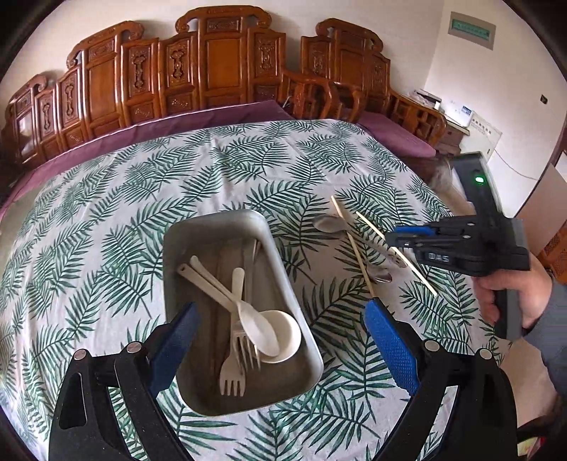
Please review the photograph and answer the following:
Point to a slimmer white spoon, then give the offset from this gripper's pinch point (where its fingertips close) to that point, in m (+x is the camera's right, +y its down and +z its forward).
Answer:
(253,326), offset (-0.027, 0.045, 0.063)

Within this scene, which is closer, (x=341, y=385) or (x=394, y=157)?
(x=341, y=385)

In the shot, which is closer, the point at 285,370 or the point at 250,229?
the point at 285,370

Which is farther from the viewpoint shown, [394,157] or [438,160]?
[438,160]

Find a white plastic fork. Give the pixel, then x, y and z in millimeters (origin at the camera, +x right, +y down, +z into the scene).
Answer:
(233, 369), at (-49, 127, 186)

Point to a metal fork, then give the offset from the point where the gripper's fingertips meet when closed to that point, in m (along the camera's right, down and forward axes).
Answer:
(251, 269), offset (-0.039, 0.000, 0.137)

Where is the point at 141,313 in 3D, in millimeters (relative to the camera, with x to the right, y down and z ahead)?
(-170, 86, 212)

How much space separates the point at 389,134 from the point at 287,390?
1.135 metres

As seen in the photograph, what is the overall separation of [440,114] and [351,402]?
4.644 feet

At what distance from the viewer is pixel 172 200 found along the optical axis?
13.22 inches

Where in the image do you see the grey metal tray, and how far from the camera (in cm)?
(273,248), 23.6 cm

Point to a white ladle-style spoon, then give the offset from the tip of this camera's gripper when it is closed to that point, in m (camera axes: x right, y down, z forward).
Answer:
(283, 335), offset (0.001, 0.056, 0.065)

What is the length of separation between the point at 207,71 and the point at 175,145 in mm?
774

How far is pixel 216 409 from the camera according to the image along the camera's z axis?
0.514 feet

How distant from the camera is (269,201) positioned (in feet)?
1.159

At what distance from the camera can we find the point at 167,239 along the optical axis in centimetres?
22.2

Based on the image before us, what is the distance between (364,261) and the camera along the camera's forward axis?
0.974 ft

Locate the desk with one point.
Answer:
[212,170]

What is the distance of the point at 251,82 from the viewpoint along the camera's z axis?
0.960m

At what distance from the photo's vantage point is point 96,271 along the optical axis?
0.232 metres

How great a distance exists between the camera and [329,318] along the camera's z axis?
239 mm

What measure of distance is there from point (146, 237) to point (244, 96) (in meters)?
1.075

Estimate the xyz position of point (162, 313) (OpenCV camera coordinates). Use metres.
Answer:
(-0.141, 0.085, 0.218)
